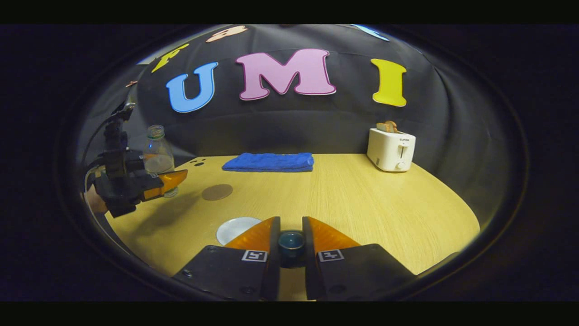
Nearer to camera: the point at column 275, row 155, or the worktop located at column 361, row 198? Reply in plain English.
I'd say the worktop located at column 361, row 198.
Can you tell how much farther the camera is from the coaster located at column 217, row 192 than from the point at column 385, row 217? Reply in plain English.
15.3cm, approximately.
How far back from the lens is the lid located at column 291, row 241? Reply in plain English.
The lid located at column 291, row 241 sits about 10.2cm away.
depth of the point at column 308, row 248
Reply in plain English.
Estimated at 8.2cm.
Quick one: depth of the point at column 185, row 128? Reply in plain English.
Roughly 61.3cm from the viewpoint.
